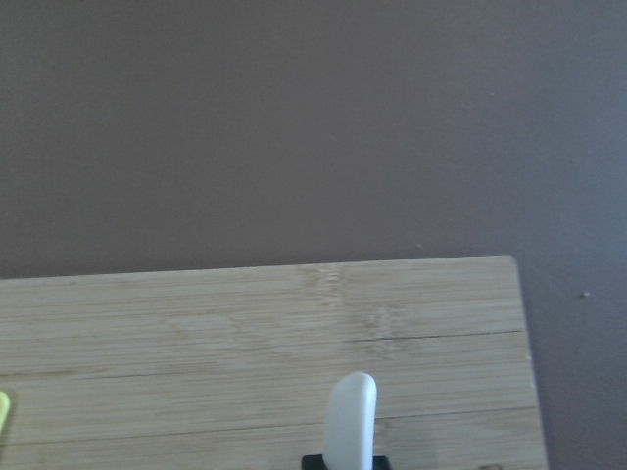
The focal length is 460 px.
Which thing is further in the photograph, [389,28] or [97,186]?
[389,28]

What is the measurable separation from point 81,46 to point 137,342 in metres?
0.15

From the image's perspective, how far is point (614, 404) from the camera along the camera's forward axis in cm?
19.0

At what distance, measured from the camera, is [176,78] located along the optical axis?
222 millimetres

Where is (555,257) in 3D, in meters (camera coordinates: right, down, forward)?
(0.110, 0.009, 0.206)

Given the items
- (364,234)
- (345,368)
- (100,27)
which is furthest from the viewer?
(100,27)

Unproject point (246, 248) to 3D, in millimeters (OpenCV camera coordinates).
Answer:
(-30, 5, 200)

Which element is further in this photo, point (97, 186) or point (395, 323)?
point (97, 186)

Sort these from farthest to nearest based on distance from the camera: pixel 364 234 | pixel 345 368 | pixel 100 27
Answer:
1. pixel 100 27
2. pixel 364 234
3. pixel 345 368

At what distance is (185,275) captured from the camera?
7.30 inches

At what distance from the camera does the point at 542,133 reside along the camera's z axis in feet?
0.74

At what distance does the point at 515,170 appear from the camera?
8.59 inches

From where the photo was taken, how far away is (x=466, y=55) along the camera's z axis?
0.23 metres

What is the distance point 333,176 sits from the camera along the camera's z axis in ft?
0.70

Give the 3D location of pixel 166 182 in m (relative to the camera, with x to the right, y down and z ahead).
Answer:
(-0.067, -0.025, 0.207)

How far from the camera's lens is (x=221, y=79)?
8.80 inches

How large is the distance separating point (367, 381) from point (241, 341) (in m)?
0.06

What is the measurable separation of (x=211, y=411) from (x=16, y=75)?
18.4cm

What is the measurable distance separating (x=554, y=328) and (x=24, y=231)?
0.23 metres

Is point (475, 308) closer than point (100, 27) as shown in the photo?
Yes

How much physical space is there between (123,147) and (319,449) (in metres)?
0.16

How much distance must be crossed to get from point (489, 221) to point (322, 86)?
10.3 cm

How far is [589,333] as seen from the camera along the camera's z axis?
19.7 cm
